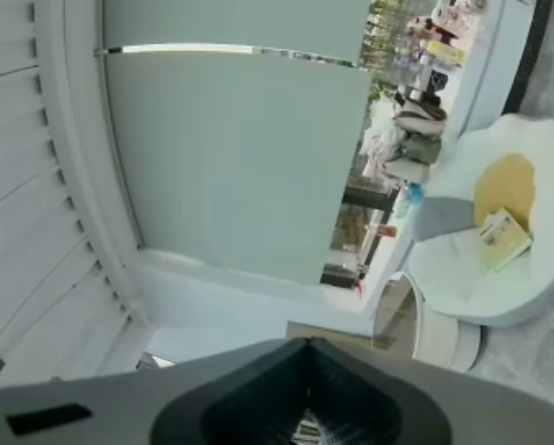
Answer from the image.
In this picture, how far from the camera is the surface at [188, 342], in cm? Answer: 317.0
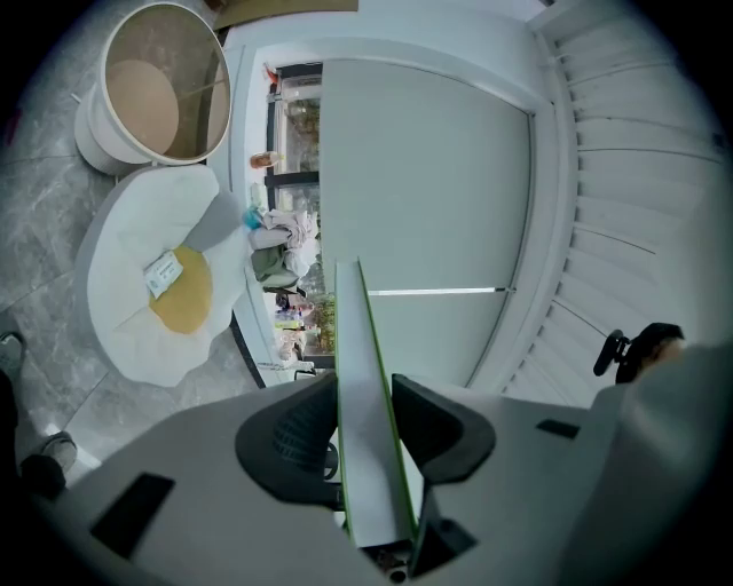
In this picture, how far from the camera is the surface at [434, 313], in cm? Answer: 148.1
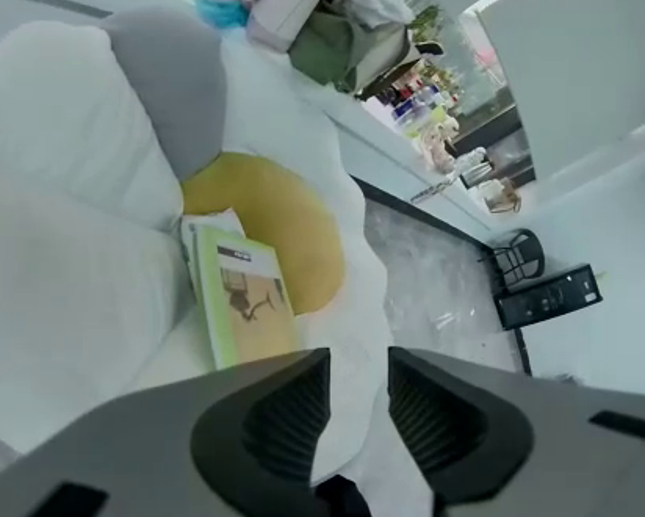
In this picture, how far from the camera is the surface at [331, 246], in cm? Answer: 57.7
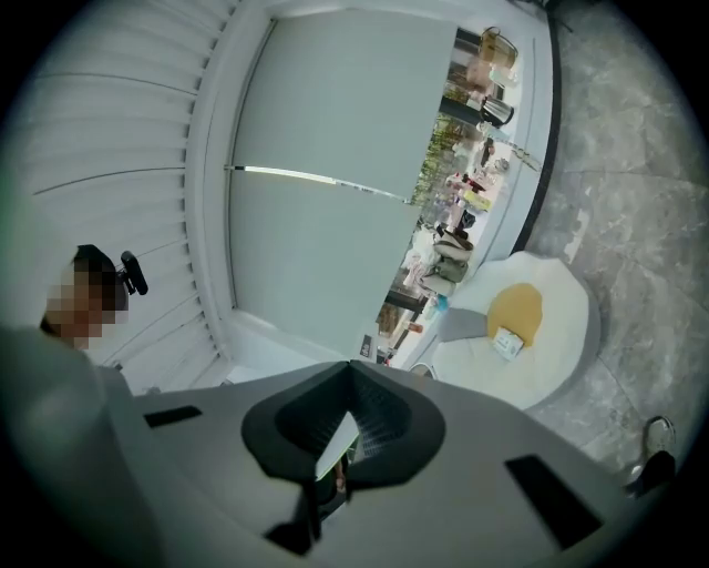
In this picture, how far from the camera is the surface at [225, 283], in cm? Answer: 185.0
